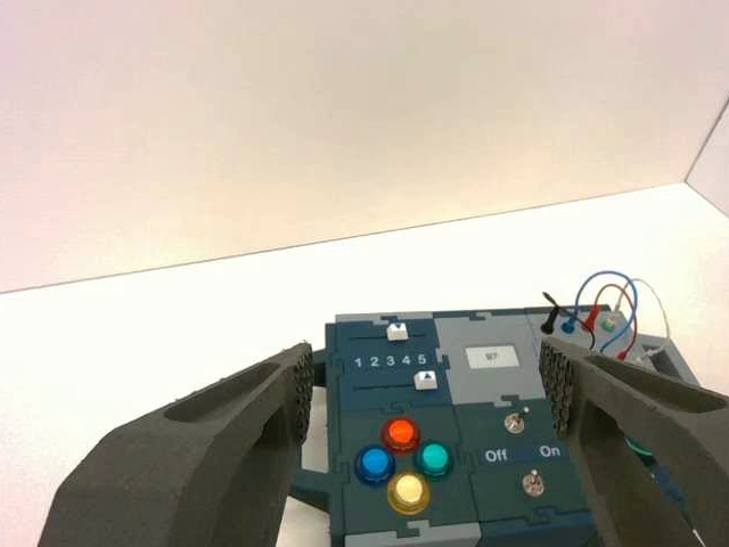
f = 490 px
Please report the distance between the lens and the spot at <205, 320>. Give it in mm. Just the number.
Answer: 588
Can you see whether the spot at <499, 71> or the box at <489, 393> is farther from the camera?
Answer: spot at <499, 71>
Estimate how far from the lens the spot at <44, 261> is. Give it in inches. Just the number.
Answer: 23.3
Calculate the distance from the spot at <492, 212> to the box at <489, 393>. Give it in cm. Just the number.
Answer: 37.4
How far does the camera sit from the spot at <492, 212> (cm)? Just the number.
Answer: 73.8
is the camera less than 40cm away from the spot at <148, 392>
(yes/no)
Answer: No.
